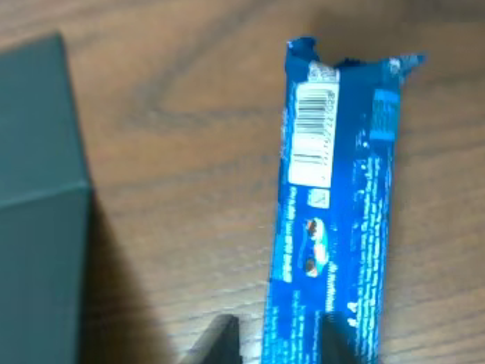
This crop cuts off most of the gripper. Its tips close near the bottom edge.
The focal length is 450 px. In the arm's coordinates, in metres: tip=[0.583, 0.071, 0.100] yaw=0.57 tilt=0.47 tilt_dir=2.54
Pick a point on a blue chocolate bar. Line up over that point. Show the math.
Blue chocolate bar: at (343, 97)
Spot straight below the gripper: (310, 281)
Offset right in the image ≈ 0.011 m
Offset up in the image ≈ 0.064 m
Image right, in the arm's axes = (cos(yaw), sin(yaw)) = (cos(0.57), sin(0.57)) = (0.842, 0.540)
Image up, in the arm's axes = (-sin(yaw), cos(yaw)) = (-0.540, 0.842)
Move = offset right × image right + offset up × image up = 0.011 × (0.842, 0.540) + 0.064 × (-0.540, 0.842) = (-0.025, 0.060) m
Target = tip + move = (0.583, 0.071) + (-0.025, 0.060) = (0.558, 0.131) m
Length of the move = √((-0.025)² + 0.060²) = 0.065 m
Lined up to begin with (within 0.02 m)? 0.065 ≥ 0.02, so no
